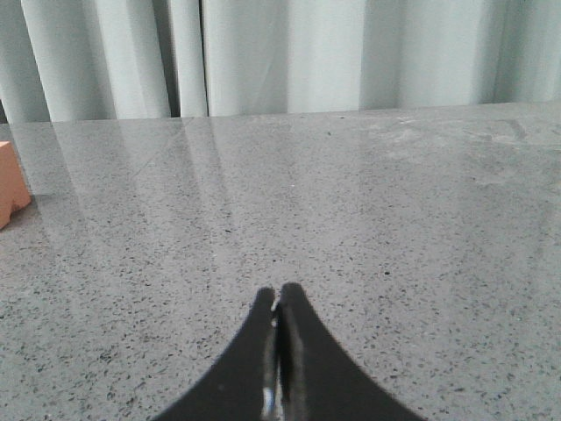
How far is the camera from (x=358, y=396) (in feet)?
0.215

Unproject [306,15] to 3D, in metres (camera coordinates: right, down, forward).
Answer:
(0.040, -0.255, 0.600)

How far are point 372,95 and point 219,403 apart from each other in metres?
0.632

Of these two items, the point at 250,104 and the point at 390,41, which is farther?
the point at 250,104

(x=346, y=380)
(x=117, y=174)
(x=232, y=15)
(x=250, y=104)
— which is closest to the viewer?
(x=346, y=380)

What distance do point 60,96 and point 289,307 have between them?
0.698 metres

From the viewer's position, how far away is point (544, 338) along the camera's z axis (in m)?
0.218

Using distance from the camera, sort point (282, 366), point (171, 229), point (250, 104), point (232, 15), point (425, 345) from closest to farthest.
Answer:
point (282, 366) → point (425, 345) → point (171, 229) → point (232, 15) → point (250, 104)

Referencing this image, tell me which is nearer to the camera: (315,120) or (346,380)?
(346,380)

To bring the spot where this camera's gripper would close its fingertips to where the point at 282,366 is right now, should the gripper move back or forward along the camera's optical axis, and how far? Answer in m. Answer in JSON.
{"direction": "back", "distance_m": 0.023}

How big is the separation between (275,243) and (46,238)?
0.185 meters

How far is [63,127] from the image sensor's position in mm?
654

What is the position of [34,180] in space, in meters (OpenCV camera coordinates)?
(-0.259, -0.021, 0.464)

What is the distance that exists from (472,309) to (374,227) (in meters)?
0.102

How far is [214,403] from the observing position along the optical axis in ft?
0.212

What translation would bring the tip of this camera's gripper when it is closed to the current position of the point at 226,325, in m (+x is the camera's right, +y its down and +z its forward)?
(-0.031, 0.038, 0.124)

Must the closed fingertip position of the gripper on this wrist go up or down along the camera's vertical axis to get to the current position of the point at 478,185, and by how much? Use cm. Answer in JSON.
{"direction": "up", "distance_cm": 4.5}

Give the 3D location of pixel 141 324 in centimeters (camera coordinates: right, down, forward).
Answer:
(-7.7, 7.0, 24.5)

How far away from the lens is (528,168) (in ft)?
1.355

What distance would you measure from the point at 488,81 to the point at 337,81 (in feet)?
0.721

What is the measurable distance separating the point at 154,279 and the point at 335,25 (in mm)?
459

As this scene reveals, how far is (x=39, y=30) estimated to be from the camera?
2.078 feet

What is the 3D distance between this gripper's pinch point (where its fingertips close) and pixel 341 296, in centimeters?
14.7

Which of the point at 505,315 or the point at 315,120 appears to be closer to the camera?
the point at 505,315

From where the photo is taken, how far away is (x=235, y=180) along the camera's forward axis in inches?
17.06

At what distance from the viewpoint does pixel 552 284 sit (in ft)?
0.839

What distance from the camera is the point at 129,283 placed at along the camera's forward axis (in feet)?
0.927
